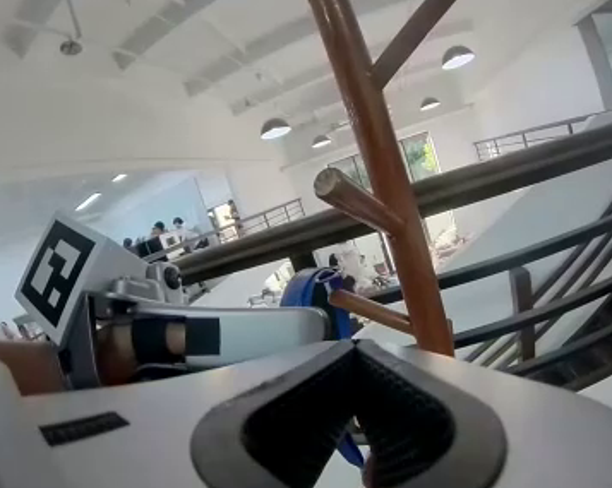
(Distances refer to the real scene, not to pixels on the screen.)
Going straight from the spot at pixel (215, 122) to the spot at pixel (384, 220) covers 5285 mm.
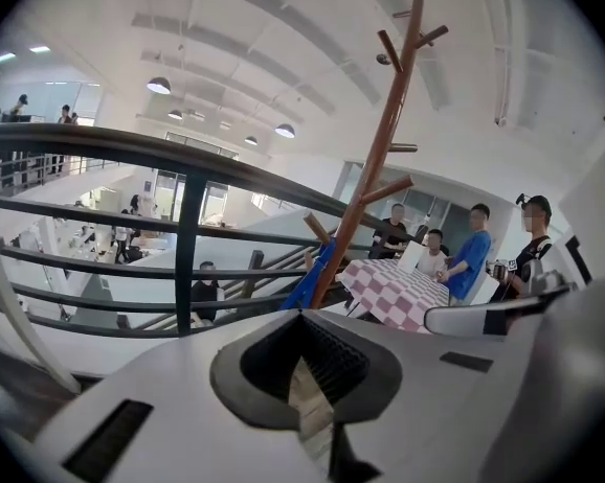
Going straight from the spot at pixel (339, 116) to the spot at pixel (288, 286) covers 4517 mm.
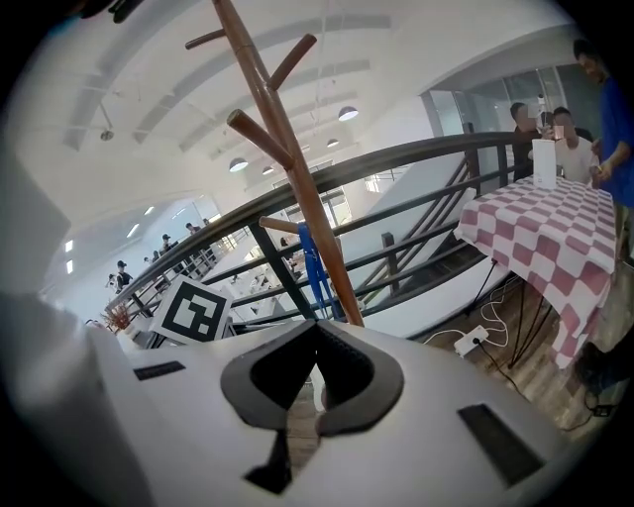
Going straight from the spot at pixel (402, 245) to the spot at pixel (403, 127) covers 4164 mm.
